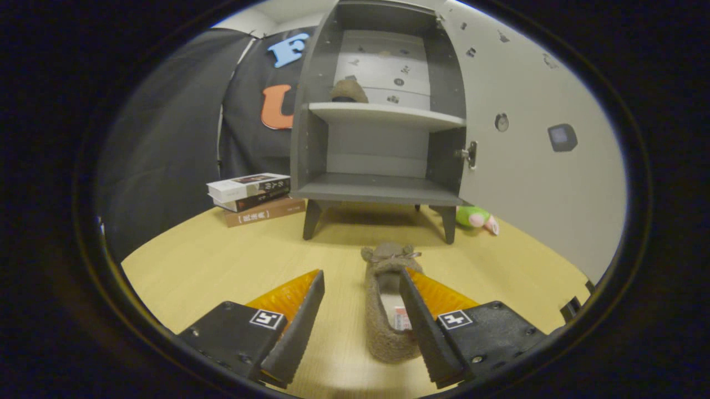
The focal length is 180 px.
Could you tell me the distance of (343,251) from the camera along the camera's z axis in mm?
350

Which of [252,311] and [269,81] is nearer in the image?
[252,311]

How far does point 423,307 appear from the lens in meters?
0.09

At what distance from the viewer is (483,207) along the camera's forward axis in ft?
0.83

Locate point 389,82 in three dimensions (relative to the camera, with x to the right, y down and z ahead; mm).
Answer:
(93, -470, 458)

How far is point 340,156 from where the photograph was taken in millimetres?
528

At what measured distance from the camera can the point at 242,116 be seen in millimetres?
620

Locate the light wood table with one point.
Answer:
[211, 266]

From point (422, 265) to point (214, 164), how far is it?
1.01 meters

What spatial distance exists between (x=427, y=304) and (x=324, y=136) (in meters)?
0.49

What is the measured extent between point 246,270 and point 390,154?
1.647ft

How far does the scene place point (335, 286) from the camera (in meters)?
0.25

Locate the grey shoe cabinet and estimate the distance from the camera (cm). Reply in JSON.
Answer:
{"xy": [383, 191], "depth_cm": 35.1}

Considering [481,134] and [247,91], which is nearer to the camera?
[481,134]

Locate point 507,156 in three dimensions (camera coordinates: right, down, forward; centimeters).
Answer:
(21.2, -8.4, 19.2)

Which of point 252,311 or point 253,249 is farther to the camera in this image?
point 253,249

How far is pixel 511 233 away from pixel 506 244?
0.11 metres

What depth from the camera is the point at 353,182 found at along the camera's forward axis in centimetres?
42.0

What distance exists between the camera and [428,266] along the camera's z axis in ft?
1.00
